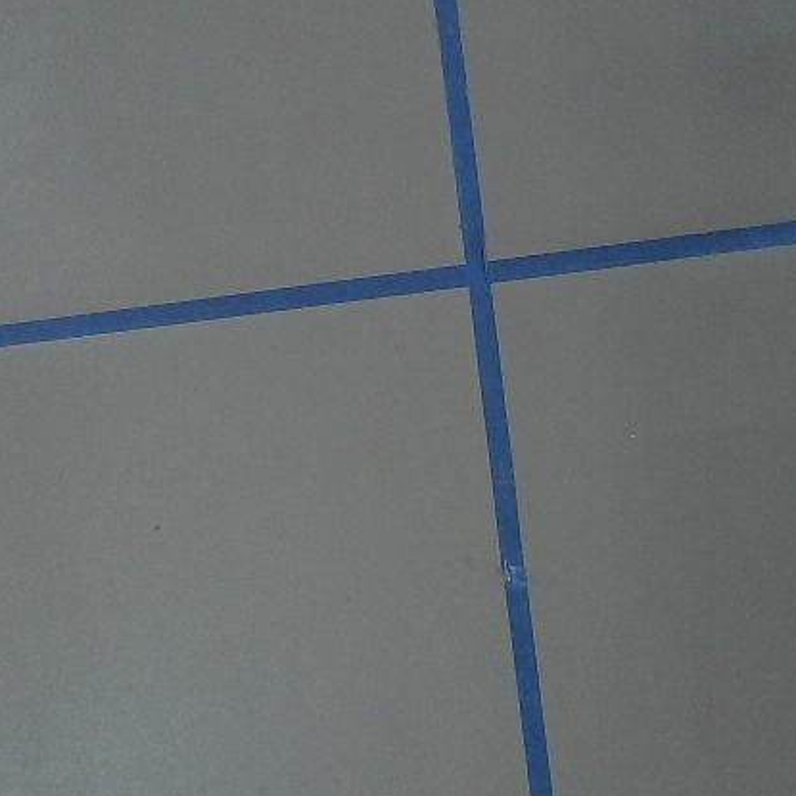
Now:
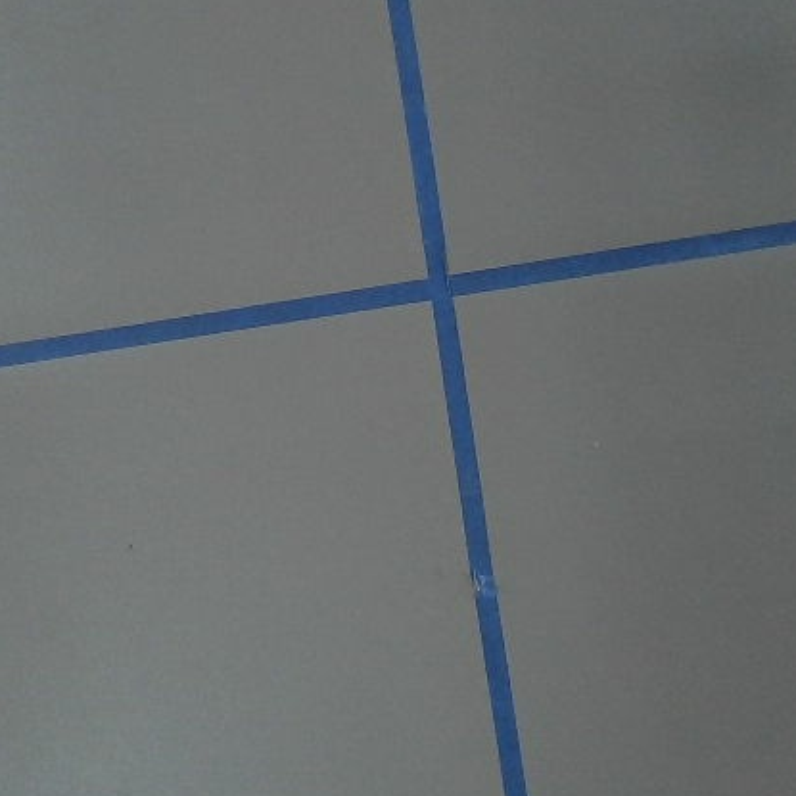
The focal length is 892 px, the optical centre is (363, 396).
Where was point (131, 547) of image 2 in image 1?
[157, 529]
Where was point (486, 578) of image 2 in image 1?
[516, 568]
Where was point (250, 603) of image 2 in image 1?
[276, 588]
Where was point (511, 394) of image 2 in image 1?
[547, 383]
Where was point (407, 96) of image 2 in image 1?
[449, 78]
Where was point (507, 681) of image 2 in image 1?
[535, 674]
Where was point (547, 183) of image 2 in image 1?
[590, 170]
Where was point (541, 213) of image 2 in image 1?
[583, 201]
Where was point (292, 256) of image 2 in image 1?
[328, 237]
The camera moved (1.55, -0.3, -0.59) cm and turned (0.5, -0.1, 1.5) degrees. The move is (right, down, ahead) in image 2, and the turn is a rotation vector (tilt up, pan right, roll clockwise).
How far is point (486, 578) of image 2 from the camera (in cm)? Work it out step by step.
In image 1: (516, 568)
Lens distortion: small
Without the rotation = (516, 568) rotated by (-0.5, 0.1, -1.5) degrees = (522, 572)
Parallax in x = 522 − 486 = 36 px
Pixels from centre = 522 − 363 = 159 px
Depth = (focal length × move right − pixels from centre × move ahead) / parallax = (892 × 1.55 − 159 × (-0.59)) / 36 = (1382.6 − (-93.81)) / 36 = 1476.41 / 36 = 41.0 cm
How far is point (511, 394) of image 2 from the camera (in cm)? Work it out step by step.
In image 1: (547, 383)
Lens distortion: small
Without the rotation = (547, 383) rotated by (-0.5, 0.1, -1.5) degrees = (548, 386)
Parallax in x = 548 − 511 = 37 px
Pixels from centre = 548 − 363 = 185 px
Depth = (focal length × move right − pixels from centre × move ahead) / parallax = (892 × 1.55 − 185 × (-0.59)) / 37 = (1382.6 − (-109.15)) / 37 = 1491.75 / 37 = 40.3 cm
